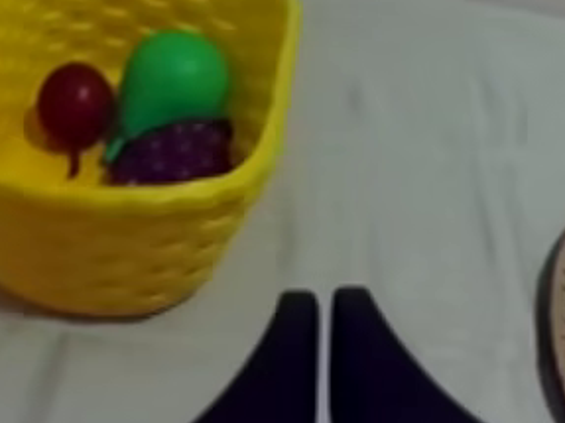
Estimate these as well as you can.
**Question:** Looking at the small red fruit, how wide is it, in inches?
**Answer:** 1.9 in

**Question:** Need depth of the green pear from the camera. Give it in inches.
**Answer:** 16.9 in

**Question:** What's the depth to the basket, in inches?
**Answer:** 12.1 in

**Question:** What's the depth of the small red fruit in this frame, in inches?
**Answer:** 16.6 in

